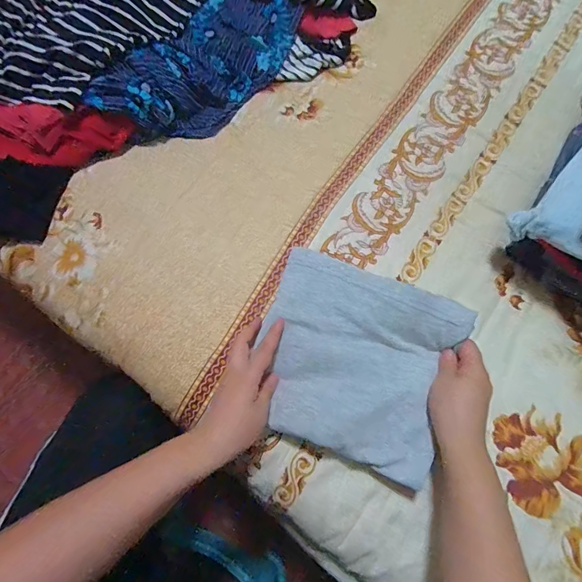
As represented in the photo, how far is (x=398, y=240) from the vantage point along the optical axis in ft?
1.553

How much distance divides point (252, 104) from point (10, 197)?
1.171 ft

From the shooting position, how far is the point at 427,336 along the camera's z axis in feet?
1.356

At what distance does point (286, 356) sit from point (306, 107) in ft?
1.218

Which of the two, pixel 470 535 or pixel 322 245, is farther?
pixel 322 245

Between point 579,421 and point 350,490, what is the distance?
10.46 inches

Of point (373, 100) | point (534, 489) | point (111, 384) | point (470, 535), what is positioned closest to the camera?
point (470, 535)

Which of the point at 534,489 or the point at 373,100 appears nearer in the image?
the point at 534,489

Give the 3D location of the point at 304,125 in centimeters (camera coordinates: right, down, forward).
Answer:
(2.0, -24.1, 53.4)

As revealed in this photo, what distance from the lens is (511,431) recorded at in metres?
0.407

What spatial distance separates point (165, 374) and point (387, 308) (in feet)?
0.882

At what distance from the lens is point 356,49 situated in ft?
1.876

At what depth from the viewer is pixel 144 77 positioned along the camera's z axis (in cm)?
49.0

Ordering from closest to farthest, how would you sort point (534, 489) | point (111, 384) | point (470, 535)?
1. point (470, 535)
2. point (534, 489)
3. point (111, 384)

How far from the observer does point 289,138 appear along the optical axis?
52.6cm

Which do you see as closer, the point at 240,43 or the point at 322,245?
the point at 322,245

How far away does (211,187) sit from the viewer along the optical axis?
1.645 ft

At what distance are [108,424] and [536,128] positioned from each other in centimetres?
70.8

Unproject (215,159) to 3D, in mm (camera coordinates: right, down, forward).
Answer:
(-107, -184, 516)

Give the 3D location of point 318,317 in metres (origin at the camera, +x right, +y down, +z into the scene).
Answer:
(0.031, 0.030, 0.415)

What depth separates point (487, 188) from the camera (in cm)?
50.4

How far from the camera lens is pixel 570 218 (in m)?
0.390

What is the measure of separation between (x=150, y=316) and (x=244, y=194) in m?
0.200
